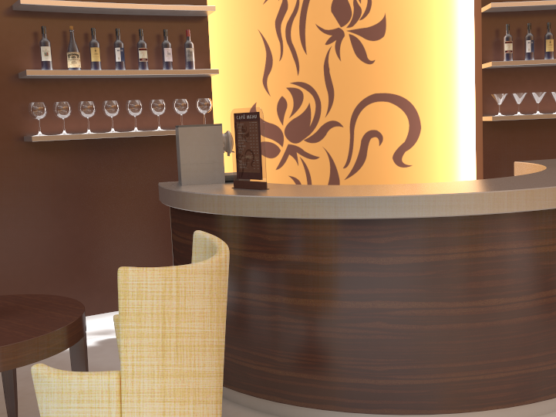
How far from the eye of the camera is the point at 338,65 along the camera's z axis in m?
6.09

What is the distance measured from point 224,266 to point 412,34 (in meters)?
4.38

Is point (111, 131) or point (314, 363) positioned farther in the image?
point (111, 131)

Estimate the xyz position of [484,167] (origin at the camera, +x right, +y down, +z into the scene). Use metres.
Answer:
(1.71, -0.34, 5.60)

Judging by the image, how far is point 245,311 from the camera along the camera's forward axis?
338 centimetres

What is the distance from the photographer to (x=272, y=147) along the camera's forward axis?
6.09 metres

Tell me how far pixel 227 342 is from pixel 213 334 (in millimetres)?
1162

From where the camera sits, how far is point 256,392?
134 inches

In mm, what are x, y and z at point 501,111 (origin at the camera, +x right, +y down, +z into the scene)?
(1832, -793, 5542)

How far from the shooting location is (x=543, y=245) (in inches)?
122

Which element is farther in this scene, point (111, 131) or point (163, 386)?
point (111, 131)

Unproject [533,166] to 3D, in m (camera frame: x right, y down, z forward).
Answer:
(1.66, -0.27, 4.40)

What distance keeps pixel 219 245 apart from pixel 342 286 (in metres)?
0.77

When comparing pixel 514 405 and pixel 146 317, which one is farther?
pixel 514 405

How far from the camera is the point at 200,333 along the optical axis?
7.53ft

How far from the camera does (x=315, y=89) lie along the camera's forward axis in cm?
609

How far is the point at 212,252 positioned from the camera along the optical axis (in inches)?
103

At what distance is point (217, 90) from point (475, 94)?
2.21 m

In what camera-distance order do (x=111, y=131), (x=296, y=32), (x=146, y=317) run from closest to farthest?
(x=146, y=317) → (x=111, y=131) → (x=296, y=32)

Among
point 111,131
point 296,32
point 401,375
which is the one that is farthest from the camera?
point 296,32

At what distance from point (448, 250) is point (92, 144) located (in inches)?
113

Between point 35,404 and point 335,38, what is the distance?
3.92 meters

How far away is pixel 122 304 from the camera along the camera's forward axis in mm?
2106
